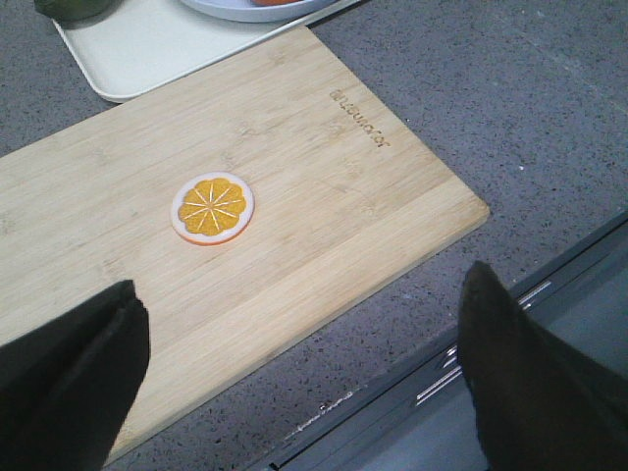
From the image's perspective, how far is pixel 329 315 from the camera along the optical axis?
29.7 cm

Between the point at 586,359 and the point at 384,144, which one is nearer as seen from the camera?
the point at 586,359

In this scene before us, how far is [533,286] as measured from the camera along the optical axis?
0.343 meters

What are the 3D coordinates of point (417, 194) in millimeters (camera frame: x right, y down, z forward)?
(72, -13, 340)

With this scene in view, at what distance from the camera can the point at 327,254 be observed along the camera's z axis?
0.317 m

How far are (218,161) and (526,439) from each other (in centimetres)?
30.8

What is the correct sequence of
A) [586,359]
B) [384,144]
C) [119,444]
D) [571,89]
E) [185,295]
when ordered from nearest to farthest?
1. [586,359]
2. [119,444]
3. [185,295]
4. [384,144]
5. [571,89]

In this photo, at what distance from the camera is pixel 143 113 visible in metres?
0.386

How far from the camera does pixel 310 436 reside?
303 mm

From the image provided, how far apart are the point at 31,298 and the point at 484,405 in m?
0.296

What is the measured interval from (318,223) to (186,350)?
0.116 meters

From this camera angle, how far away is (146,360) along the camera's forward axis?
10.6 cm

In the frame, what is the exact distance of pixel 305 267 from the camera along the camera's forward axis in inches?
12.29

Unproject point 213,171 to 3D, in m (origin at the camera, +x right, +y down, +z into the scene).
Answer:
(-0.075, -0.031, 0.355)

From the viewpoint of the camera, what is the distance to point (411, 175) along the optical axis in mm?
349

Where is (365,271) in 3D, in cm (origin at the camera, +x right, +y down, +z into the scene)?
(3.3, 3.7, 31.0)

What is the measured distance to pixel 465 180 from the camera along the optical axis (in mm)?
349

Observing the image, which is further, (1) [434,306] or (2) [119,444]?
(1) [434,306]

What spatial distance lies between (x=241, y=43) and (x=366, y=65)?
0.118 metres

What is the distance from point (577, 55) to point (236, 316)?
356 mm

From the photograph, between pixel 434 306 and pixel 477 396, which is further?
pixel 434 306

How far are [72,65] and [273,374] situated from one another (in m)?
0.337

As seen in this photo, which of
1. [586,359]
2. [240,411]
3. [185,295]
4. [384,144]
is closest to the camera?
[586,359]
